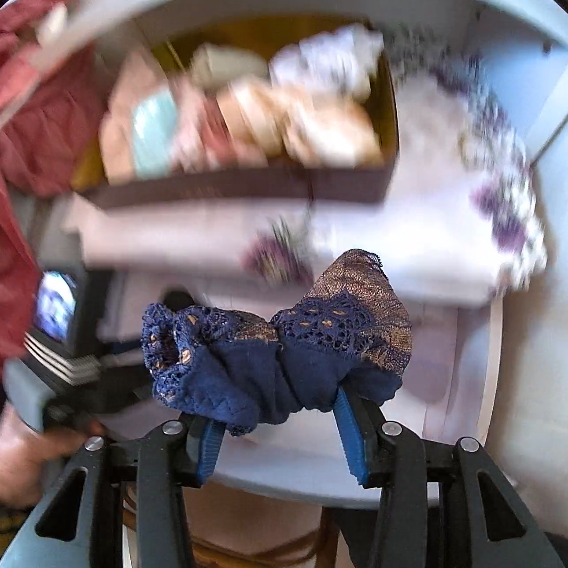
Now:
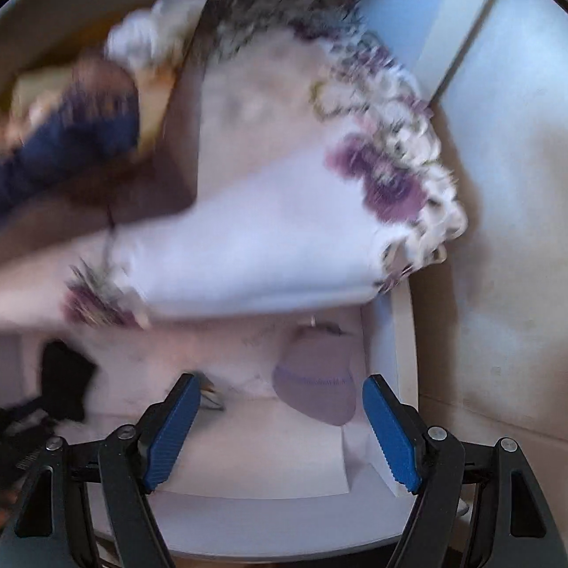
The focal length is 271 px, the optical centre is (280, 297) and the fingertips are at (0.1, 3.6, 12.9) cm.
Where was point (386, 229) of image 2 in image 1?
[502, 256]
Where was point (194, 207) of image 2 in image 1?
[381, 205]
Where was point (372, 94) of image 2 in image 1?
[496, 151]
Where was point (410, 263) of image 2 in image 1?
[510, 285]
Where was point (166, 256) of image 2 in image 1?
[356, 234]
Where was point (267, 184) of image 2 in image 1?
[433, 204]
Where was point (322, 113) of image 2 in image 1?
[466, 162]
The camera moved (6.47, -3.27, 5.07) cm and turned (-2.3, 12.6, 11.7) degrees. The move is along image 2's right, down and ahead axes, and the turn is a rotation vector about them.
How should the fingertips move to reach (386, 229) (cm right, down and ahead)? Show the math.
In image 1: (502, 256)
Lens distortion: too large to triangulate
Depth: about 12.8 cm
Right of the camera: about 5.4 cm
Down from the camera: about -3.4 cm
From the fingertips = (right, down, depth) - fingertips = (5.4, -3.4, 12.8) - (0.1, 3.6, 12.9) = (5.3, -7.0, -0.1) cm
If I closed now, would that point be between the fingertips? no
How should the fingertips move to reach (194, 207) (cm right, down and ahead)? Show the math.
In image 1: (381, 205)
Lens distortion: too large to triangulate
Depth: about 13.8 cm
Right of the camera: about -4.7 cm
Down from the camera: about -4.9 cm
From the fingertips = (right, down, depth) - fingertips = (-4.7, -4.9, 13.8) - (0.1, 3.6, 12.9) = (-4.8, -8.5, 0.9) cm
If I closed now, would that point be between the fingertips? no
